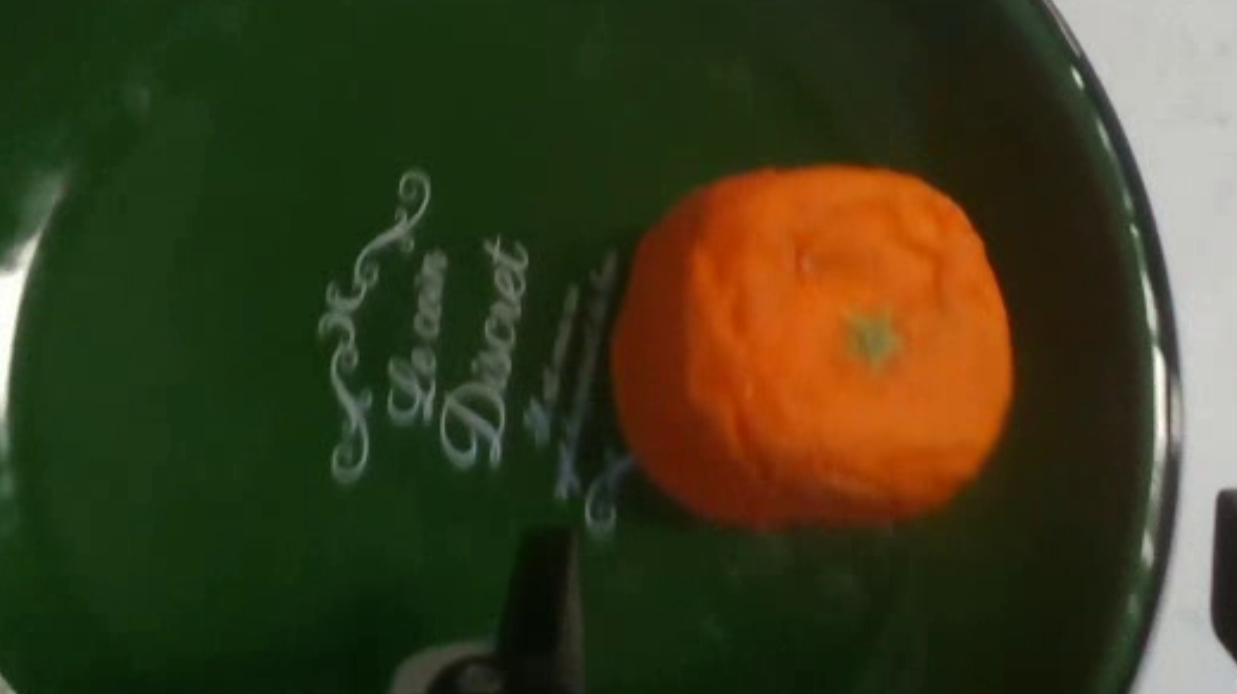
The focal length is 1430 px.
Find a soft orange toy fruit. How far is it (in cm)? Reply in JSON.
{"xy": [814, 345], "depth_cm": 21.2}
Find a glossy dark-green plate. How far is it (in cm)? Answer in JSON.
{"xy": [172, 360], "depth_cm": 24.2}
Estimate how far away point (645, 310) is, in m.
0.23
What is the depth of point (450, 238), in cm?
25.3
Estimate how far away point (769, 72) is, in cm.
26.6
